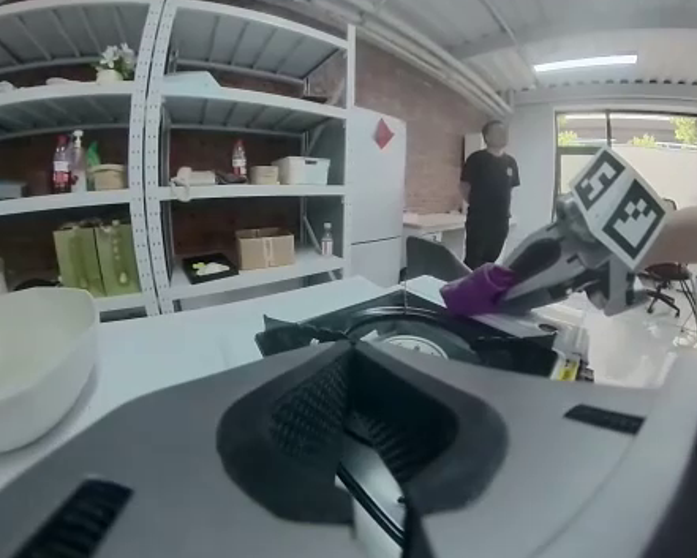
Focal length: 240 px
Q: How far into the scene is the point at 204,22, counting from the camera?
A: 0.62 meters
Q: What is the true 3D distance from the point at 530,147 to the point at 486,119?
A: 0.95 meters
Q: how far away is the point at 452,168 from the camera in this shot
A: 3.02 meters
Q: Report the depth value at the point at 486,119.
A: 3.34 meters
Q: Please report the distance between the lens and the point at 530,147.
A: 3.18 meters
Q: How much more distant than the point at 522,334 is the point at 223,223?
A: 1.27 meters
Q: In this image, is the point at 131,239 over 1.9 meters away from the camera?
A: no
